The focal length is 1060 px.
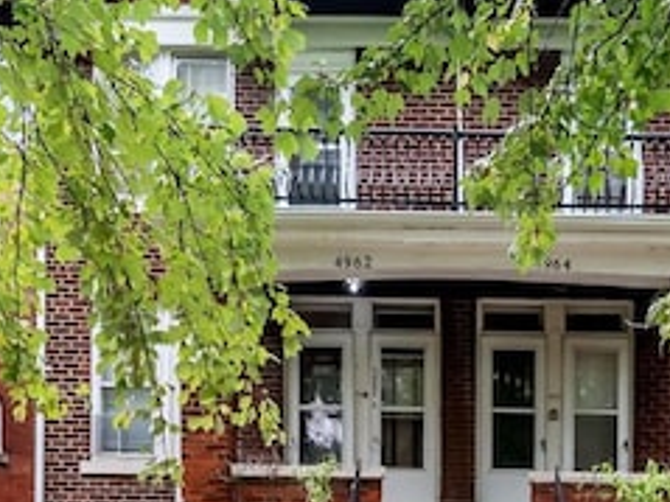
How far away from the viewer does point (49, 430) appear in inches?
465

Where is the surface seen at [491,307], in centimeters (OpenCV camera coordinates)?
(181, 65, 1207)

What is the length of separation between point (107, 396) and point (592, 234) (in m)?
5.49

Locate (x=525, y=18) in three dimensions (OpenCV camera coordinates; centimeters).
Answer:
(86, -104, 478)

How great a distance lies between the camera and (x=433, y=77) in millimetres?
4782

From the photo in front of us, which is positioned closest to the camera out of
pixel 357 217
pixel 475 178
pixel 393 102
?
pixel 393 102

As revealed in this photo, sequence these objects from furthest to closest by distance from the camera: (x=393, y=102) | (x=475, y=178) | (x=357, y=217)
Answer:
(x=357, y=217)
(x=475, y=178)
(x=393, y=102)

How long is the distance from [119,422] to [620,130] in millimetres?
2659

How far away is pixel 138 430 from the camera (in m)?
11.6

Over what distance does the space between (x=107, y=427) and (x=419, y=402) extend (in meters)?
3.45

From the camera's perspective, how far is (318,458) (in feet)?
39.4

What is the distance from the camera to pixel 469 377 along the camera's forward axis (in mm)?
11979

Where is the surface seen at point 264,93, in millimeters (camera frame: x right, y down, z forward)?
(-740, -1710, 11991)

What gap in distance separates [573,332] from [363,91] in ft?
25.9

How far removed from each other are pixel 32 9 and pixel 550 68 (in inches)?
317

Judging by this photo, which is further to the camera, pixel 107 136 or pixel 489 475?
pixel 489 475

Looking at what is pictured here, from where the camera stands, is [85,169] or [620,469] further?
[620,469]

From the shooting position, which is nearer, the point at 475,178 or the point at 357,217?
the point at 475,178

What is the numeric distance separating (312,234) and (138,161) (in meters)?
5.78

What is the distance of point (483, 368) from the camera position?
12015mm

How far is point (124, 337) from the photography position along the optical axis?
498 cm

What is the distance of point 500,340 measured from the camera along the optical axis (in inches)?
473

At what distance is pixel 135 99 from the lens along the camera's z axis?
4.72 meters
